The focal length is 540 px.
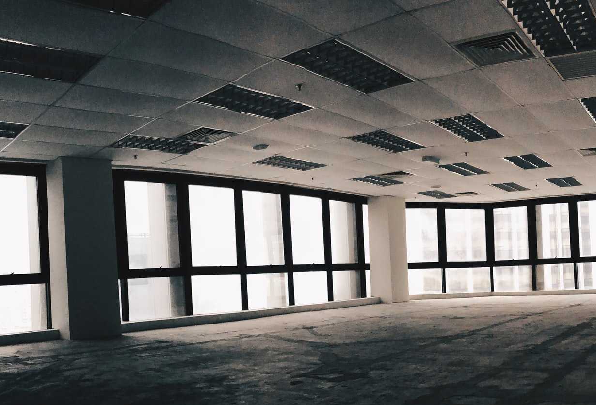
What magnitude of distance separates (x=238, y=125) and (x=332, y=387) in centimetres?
434

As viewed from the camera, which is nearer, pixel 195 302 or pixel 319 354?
pixel 319 354

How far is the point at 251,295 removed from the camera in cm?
1177

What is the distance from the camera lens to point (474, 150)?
9326 mm

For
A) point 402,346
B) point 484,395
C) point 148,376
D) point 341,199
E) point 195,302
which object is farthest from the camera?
point 341,199

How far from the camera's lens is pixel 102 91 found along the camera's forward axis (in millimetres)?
6093

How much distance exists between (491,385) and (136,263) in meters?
7.64

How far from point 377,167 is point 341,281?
179 inches

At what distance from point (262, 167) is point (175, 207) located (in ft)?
6.26

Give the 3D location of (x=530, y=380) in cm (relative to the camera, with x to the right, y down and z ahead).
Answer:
(174, 133, 391)

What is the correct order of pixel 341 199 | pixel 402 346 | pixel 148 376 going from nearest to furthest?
pixel 148 376, pixel 402 346, pixel 341 199

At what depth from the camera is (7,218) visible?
9.34 metres

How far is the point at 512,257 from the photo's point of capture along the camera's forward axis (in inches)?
647

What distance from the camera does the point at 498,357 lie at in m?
5.02

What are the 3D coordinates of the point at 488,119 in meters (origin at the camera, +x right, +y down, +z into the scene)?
(2.61, -1.13, 7.37)

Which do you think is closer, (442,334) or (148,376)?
(148,376)

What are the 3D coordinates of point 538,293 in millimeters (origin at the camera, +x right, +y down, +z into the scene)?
(7086, 2691, 15526)

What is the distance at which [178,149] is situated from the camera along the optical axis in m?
8.90

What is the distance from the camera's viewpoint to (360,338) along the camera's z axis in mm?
7159

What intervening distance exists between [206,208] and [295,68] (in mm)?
6250

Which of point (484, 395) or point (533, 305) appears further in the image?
point (533, 305)

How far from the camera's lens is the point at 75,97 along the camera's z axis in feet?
20.5

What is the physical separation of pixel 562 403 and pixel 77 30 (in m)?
4.50
